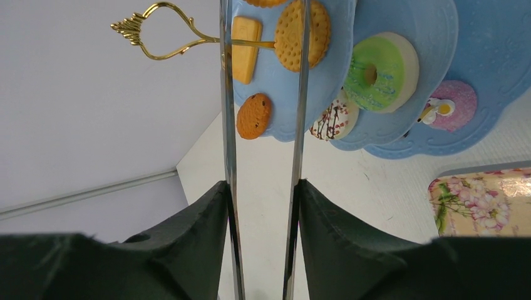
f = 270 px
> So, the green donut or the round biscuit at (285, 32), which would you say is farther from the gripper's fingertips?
The green donut.
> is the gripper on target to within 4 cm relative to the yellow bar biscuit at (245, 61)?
Yep.
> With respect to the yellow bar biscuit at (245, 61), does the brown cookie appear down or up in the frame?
Down.
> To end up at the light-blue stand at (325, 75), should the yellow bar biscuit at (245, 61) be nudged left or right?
Right.
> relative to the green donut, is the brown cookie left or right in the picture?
Left.
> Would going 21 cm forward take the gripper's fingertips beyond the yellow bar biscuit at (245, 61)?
Yep.
